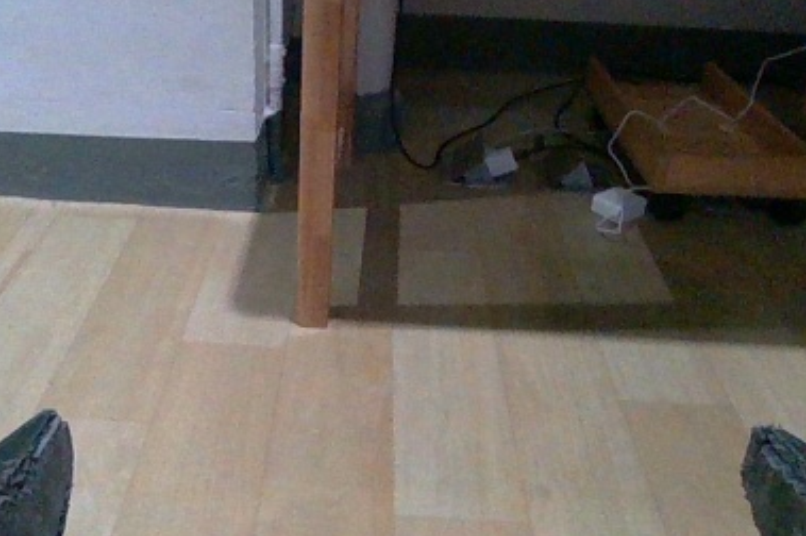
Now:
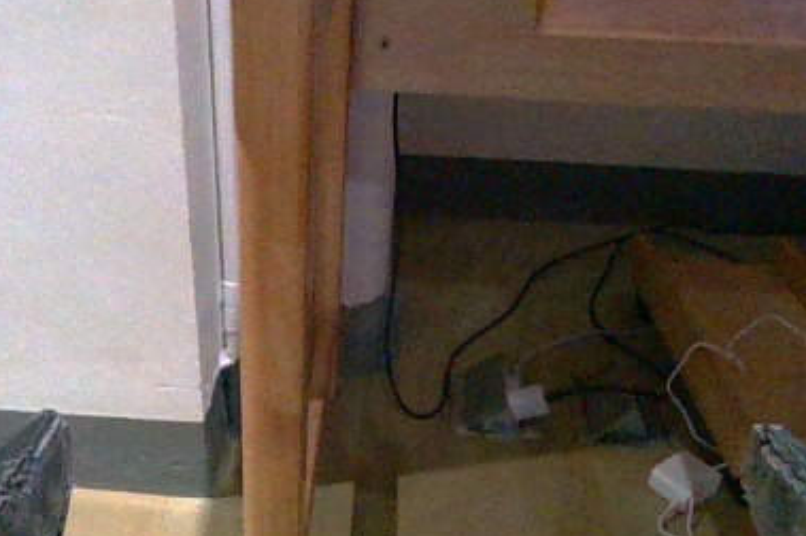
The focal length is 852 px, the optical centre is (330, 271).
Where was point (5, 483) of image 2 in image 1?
on the gripper
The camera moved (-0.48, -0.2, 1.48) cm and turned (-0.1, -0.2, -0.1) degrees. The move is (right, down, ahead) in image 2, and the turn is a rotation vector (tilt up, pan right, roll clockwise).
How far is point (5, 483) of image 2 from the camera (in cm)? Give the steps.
Match in image 1: it moves with the camera, so can't triangulate
Depth by eye: about 8.4 cm
